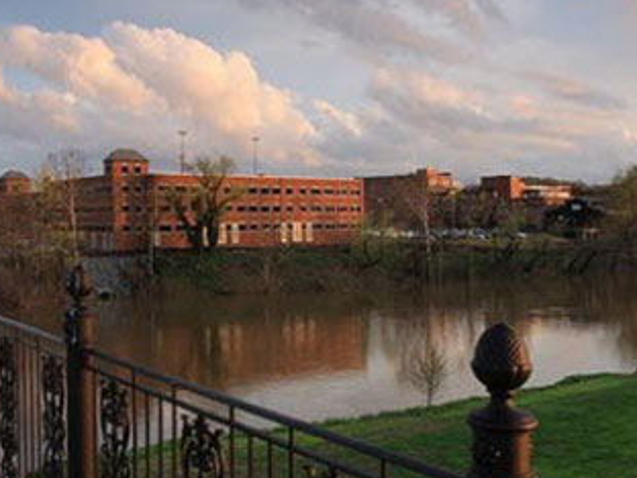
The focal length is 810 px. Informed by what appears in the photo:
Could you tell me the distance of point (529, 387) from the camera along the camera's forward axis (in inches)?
703

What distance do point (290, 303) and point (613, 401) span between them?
26.6 metres

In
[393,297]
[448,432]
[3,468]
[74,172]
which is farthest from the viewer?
[74,172]

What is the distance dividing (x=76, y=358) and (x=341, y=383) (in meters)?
16.4

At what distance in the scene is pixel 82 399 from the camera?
381 centimetres

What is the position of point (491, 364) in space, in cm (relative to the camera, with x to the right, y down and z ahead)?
(37, 27, 183)

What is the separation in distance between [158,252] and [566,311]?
26354 mm

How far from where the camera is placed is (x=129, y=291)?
44.8 m

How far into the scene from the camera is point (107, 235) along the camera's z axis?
171ft

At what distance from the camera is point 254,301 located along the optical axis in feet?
132

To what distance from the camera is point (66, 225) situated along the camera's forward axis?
1771 inches

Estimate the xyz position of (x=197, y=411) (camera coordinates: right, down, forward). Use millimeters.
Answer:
(-440, 619, 2954)

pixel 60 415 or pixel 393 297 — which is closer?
pixel 60 415

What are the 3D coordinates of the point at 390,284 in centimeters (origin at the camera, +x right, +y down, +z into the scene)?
(402, 254, 4634)

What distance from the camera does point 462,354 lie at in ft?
78.9

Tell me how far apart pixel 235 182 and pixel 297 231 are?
781 centimetres

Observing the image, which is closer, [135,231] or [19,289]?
[19,289]

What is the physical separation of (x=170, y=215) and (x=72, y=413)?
168 feet

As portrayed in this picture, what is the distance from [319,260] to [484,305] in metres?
16.7

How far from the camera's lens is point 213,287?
45.9 metres

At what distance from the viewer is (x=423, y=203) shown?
5604 centimetres

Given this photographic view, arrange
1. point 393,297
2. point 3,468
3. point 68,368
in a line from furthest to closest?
1. point 393,297
2. point 3,468
3. point 68,368

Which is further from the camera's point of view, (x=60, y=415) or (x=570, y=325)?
(x=570, y=325)
